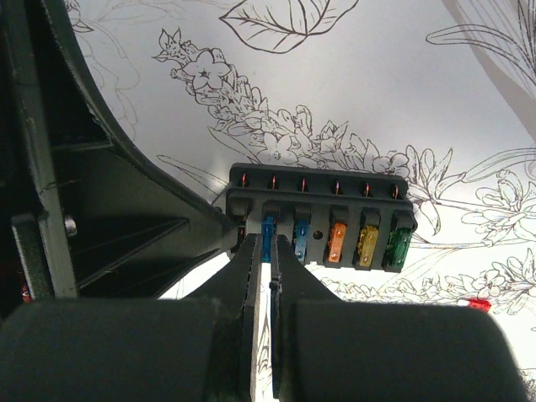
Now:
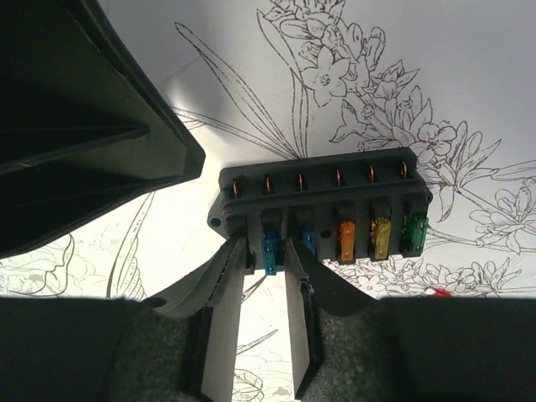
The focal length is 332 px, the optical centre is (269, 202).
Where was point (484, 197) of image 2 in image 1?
[466, 200]
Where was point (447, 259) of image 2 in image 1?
[463, 266]
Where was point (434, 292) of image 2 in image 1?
[467, 302]
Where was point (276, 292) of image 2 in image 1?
hidden
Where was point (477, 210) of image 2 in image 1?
[466, 213]
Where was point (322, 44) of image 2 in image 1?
[263, 131]
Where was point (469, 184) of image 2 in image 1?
[444, 194]
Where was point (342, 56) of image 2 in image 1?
[282, 134]
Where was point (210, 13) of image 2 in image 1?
[177, 141]
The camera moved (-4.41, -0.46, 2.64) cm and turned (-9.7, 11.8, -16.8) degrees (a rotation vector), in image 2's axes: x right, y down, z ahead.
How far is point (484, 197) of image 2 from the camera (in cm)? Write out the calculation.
Match in image 1: (466, 200)
Lens distortion: small
Without the rotation = (466, 200) rotated by (9.7, -11.8, 16.8) degrees = (384, 190)
Shift in x = 384 - 484 = -100 px
Pixels from centre = 384 - 269 = 115 px
Depth = (focal length · move right - pixels from centre · move ahead) / shift = (332 · (-4.41) - 115 · 2.64) / (-100) = (-1464.12 - 303.6) / (-100) = -1767.72 / (-100) = 17.7 cm
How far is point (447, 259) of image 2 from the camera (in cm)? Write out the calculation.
Match in image 1: (463, 266)
Lens distortion: small
Without the rotation = (463, 266) rotated by (9.7, -11.8, 16.8) degrees = (362, 245)
Shift in x = 362 - 447 = -85 px
Pixels from centre = 362 - 269 = 93 px
Depth = (focal length · move right - pixels from centre · move ahead) / shift = (332 · (-4.41) - 93 · 2.64) / (-85) = (-1464.12 - 245.52) / (-85) = -1709.64 / (-85) = 20.1 cm
